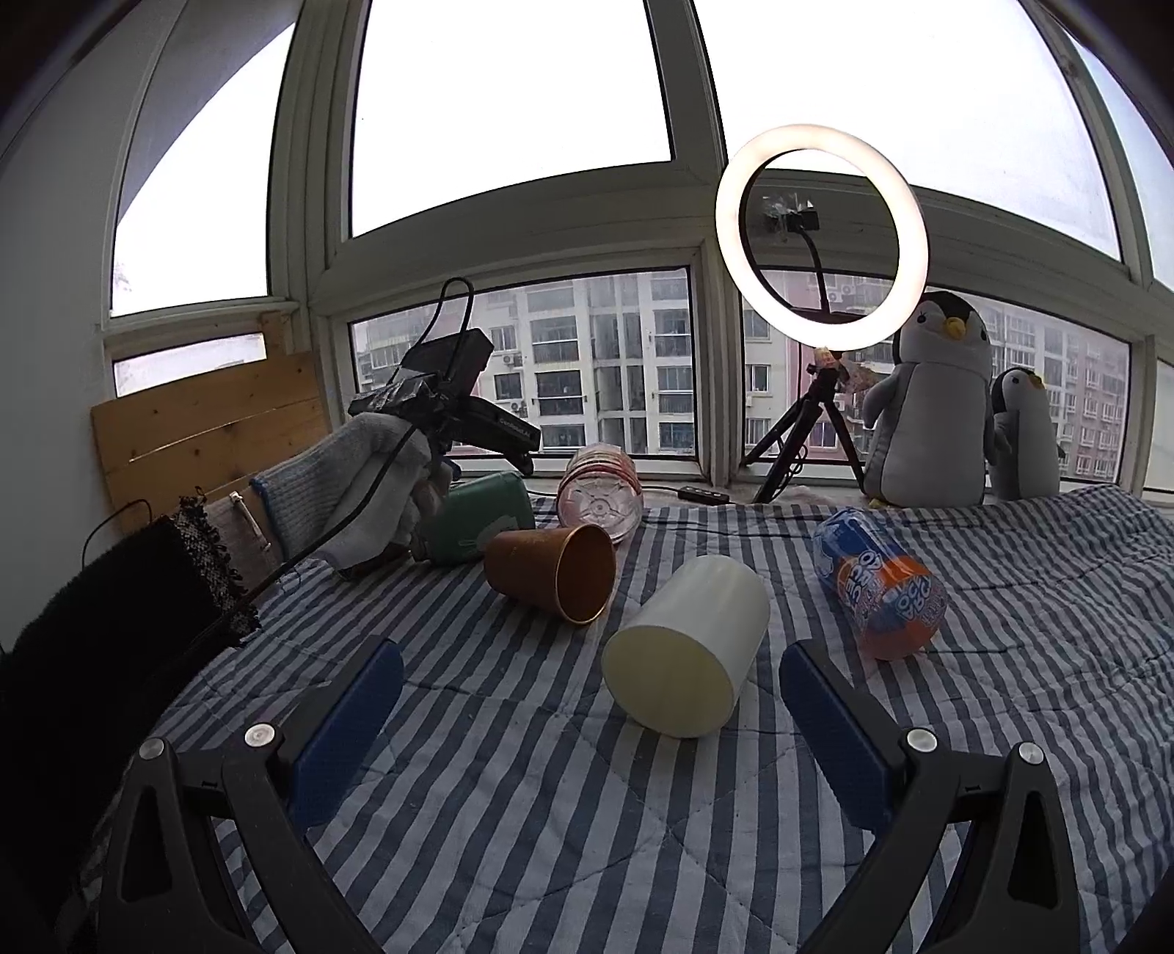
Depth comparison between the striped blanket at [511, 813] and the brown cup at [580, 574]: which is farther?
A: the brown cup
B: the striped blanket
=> A
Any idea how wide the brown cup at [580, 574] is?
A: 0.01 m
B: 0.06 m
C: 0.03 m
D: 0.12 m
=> B
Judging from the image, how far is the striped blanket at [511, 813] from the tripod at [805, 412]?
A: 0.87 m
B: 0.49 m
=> B
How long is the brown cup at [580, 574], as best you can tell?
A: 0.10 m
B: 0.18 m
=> A
